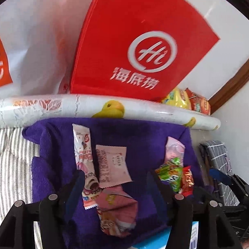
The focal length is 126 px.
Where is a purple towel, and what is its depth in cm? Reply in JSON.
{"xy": [138, 133], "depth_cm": 25.8}
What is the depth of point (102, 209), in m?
0.128
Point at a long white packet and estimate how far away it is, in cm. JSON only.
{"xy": [83, 151], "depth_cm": 17.5}
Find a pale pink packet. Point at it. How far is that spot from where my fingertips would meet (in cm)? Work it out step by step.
Where the fingertips would meet: at (115, 173), depth ≈ 13.1 cm
Pale pink packet: at (113, 166), depth ≈ 19.4 cm
Forward = object depth - fingertip depth = 19.4 - 13.1 = 6.3 cm
Right of the fingertips ≈ -0.4 cm
Down from the fingertips ≈ 0.6 cm
Straight-line distance = √(forward² + right² + down²) = √(6.3² + (-0.4)² + 0.6²) = 6.3 cm
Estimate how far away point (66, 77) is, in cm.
22.2
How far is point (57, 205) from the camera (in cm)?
6.7
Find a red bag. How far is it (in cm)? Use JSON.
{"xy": [138, 51], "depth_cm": 15.9}
